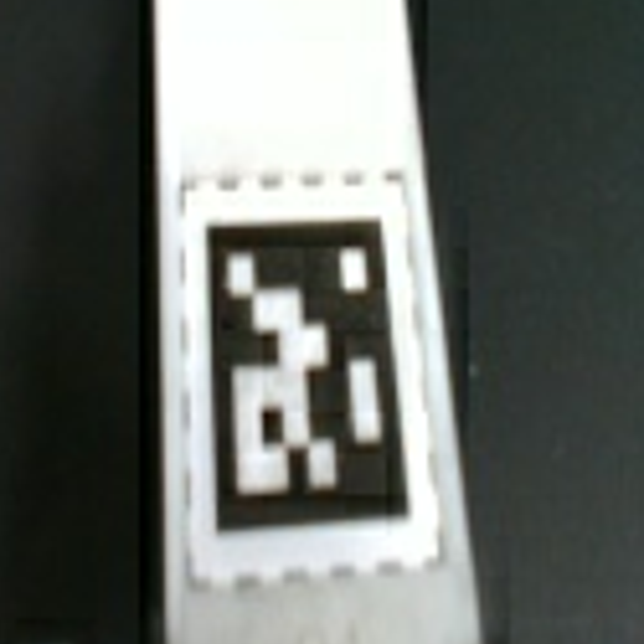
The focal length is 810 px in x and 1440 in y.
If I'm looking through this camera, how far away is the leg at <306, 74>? Somewhere near 8.6 cm.
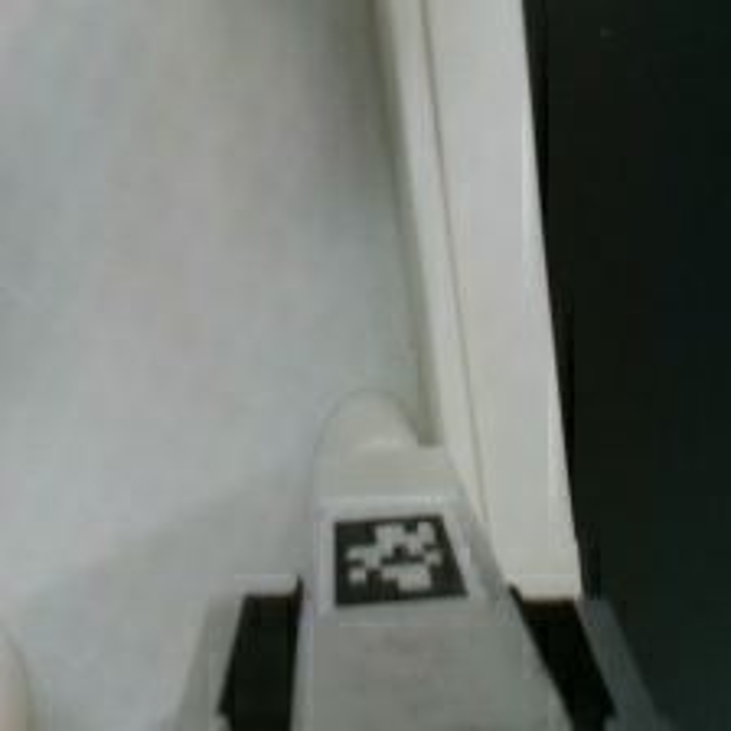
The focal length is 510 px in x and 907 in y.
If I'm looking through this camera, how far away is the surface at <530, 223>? Somewhere near 11.7 cm.
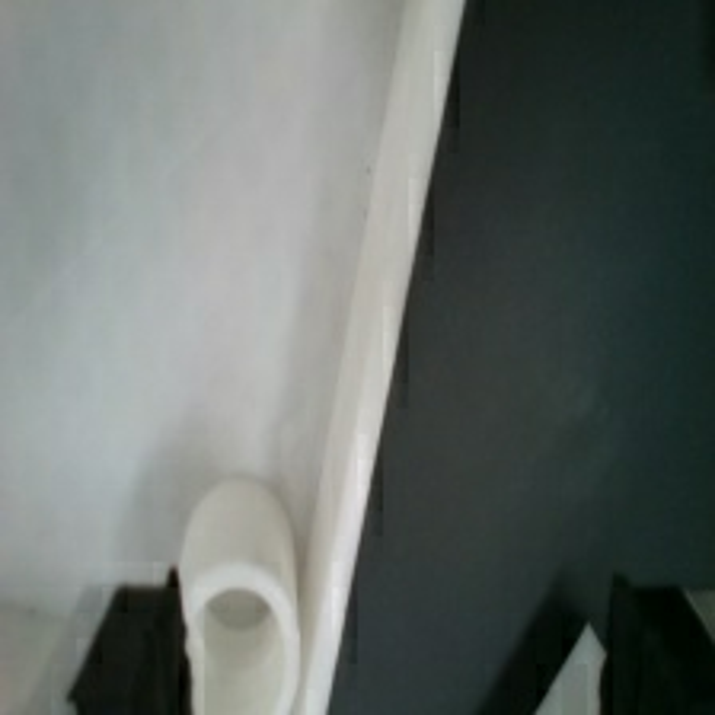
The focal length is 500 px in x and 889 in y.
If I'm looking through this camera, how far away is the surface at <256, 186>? Somewhere near 13.5 cm.
